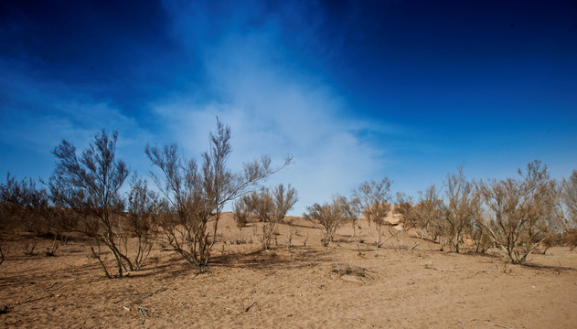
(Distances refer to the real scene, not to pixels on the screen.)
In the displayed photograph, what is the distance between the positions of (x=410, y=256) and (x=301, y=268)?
271 inches

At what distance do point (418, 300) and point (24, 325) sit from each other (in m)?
8.73

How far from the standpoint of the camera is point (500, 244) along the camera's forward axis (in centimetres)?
1149

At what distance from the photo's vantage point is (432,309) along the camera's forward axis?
5770 mm

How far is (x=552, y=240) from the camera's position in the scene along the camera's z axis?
1920 cm

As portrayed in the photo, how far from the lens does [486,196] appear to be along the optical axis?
11836mm

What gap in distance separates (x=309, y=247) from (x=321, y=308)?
9837 mm

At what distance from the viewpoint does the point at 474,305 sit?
6059mm

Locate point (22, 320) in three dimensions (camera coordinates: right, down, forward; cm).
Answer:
(-542, 317, 493)

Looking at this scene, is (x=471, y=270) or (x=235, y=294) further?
(x=471, y=270)

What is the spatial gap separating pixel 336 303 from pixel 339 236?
18411mm

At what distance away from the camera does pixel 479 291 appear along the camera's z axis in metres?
7.16

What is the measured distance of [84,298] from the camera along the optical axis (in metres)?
6.31

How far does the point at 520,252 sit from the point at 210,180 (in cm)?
2108

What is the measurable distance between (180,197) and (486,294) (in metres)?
10.0

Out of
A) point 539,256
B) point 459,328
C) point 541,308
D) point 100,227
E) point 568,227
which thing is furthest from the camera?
point 568,227

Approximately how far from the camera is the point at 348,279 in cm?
824

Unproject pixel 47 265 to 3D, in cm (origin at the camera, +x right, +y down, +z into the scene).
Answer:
(-1081, 452, 1085)

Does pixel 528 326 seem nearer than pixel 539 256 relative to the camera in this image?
Yes

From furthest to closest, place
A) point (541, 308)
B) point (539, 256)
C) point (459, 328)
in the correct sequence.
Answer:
point (539, 256)
point (541, 308)
point (459, 328)

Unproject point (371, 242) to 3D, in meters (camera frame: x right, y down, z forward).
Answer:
(6.81, 6.40, 19.84)

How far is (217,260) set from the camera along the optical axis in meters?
11.0

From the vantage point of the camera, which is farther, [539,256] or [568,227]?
[568,227]
